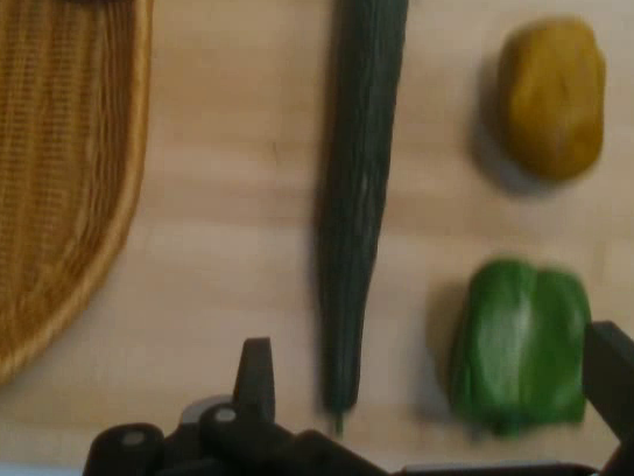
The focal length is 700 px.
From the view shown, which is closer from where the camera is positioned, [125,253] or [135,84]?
[135,84]

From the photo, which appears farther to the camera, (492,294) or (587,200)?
(587,200)

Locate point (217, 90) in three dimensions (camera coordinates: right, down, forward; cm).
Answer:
(-6.2, -9.1, 43.4)

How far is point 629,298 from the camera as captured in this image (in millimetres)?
411

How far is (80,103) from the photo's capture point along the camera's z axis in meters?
0.424

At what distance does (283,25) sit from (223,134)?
3.21 inches

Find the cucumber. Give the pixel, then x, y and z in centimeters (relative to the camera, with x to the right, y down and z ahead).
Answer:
(361,177), at (2.5, -3.4, 39.6)

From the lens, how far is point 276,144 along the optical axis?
42.7 centimetres

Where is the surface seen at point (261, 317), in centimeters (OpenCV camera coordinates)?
(-3.2, 4.6, 40.3)

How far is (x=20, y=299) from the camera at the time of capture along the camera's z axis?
39.9 centimetres

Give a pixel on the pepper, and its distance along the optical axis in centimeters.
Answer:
[521,347], 36.3 centimeters

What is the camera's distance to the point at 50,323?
355 millimetres

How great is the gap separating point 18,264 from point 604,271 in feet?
1.106

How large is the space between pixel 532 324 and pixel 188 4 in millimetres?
283

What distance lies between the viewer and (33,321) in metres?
0.376

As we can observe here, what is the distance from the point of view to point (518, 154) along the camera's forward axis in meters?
0.401

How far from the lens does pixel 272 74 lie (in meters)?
0.437

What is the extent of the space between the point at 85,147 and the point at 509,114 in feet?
0.805
